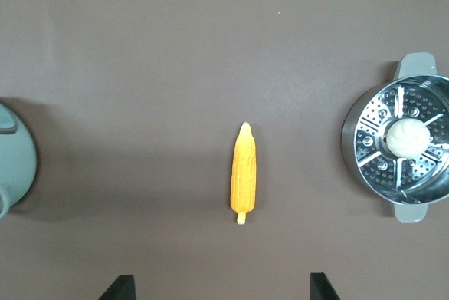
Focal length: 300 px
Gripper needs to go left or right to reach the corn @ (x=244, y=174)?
From what I can see, right.

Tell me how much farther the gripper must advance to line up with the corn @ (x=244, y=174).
It's 41.2 cm.

